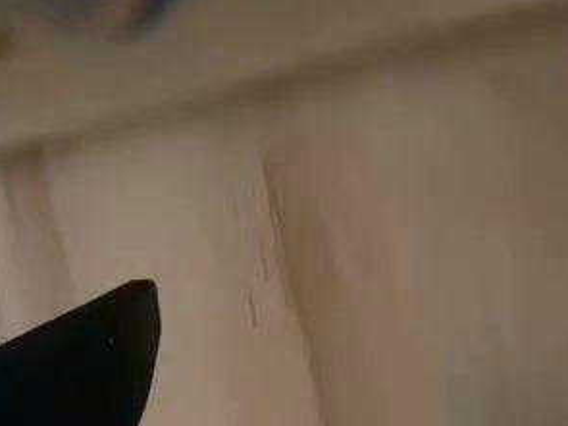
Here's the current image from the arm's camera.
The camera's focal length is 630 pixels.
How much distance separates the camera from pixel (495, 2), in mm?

I'd say 175 mm.

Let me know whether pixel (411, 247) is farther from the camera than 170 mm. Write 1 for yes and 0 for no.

1

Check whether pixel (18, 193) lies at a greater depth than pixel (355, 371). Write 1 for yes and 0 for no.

1

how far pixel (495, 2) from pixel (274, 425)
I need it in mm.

Somewhere around 192 mm.

